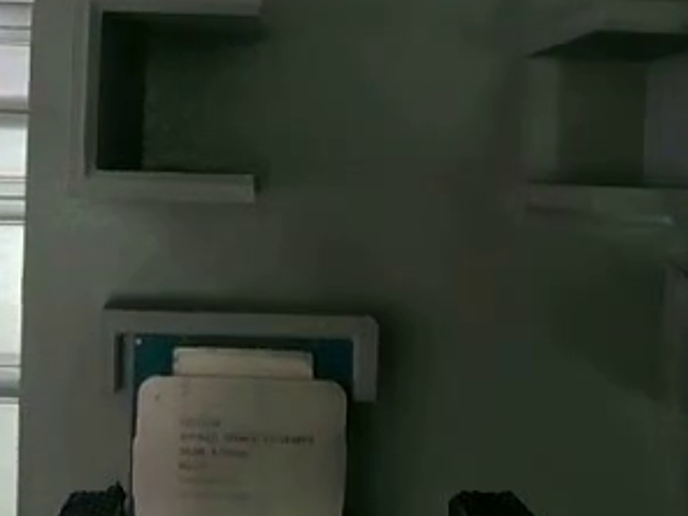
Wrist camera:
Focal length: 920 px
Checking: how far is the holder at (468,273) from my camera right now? 8.1 in
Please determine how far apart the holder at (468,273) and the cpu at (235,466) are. 2.5 in
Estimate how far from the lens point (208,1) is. 6.2 in
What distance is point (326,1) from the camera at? 7.7 in
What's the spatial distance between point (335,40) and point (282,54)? 0.5 in
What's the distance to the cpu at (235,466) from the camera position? 7.4 in
